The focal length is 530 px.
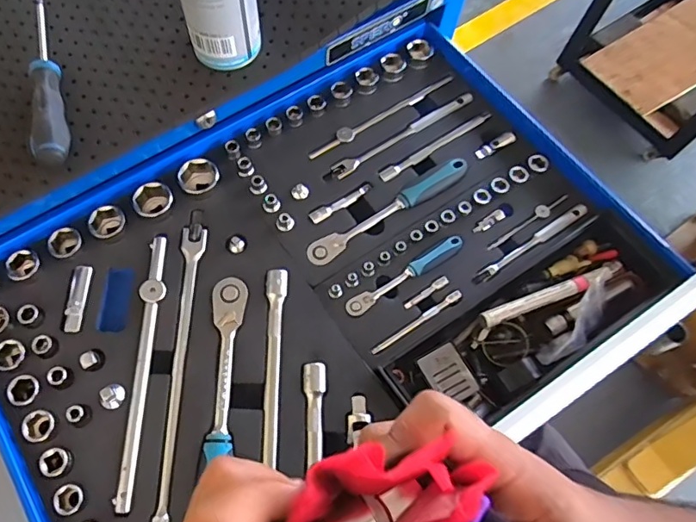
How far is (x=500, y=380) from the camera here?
48.5cm

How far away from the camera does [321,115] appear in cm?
58.8

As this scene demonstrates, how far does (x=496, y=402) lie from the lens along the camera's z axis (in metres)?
0.48

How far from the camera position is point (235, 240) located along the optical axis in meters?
0.51

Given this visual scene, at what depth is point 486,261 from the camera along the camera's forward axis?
0.53 meters

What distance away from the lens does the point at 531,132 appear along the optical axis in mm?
584

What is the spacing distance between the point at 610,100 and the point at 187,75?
155.9cm

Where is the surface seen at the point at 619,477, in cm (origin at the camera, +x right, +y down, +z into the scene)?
(60.1, 48.6, 124.2)

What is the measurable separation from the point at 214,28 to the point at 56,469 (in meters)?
0.40

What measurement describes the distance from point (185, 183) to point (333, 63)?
201 millimetres

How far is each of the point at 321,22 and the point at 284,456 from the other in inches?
15.96

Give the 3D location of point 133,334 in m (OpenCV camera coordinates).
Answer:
(-0.199, 0.068, 0.468)

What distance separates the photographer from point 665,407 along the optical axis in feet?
4.82

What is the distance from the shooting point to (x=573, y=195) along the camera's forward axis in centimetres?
56.6

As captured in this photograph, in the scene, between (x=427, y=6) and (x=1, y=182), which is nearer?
(x=1, y=182)

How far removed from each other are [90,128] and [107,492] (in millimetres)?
316

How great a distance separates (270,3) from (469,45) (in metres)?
1.43

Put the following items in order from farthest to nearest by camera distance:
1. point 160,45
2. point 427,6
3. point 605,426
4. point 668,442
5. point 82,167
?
point 605,426 → point 668,442 → point 427,6 → point 160,45 → point 82,167

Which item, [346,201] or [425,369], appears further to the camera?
[346,201]

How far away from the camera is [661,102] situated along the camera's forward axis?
1.57 m

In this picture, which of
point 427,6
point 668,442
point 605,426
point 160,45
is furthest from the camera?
point 605,426

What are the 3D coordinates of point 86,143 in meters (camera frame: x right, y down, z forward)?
(-0.236, -0.106, 0.454)

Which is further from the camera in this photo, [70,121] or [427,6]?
[427,6]
